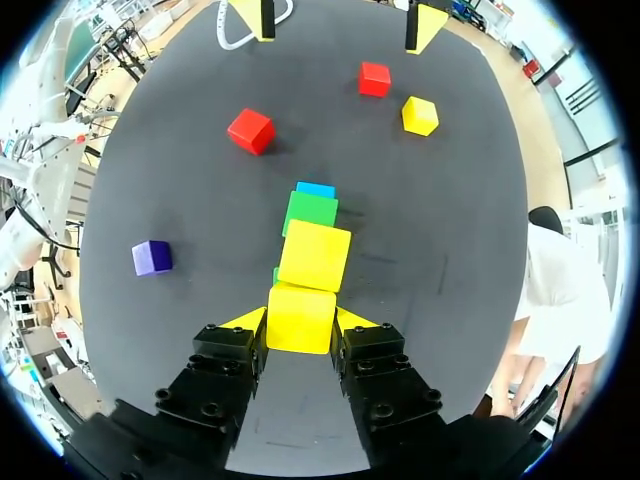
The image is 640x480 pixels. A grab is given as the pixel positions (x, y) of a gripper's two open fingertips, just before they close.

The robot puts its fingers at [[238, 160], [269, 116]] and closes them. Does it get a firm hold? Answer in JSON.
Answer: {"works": true}

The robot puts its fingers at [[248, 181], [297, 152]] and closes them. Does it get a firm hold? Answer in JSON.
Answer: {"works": false, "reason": "misses"}

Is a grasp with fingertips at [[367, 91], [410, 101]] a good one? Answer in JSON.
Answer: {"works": false, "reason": "finger_hits_object"}

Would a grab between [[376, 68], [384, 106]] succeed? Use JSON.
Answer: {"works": true}

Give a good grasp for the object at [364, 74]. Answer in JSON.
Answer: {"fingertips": [[349, 79], [393, 89]]}

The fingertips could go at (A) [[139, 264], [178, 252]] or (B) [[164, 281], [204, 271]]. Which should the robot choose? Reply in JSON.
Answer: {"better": "A", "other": "finger_hits_object"}

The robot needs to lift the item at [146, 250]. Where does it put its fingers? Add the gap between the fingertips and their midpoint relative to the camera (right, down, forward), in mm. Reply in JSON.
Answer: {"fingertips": [[153, 231], [160, 286]], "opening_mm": 58, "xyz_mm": [-156, 27, 179]}

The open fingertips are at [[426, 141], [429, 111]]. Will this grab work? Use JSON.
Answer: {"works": true}

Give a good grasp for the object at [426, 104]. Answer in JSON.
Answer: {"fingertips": [[398, 103], [434, 137]]}

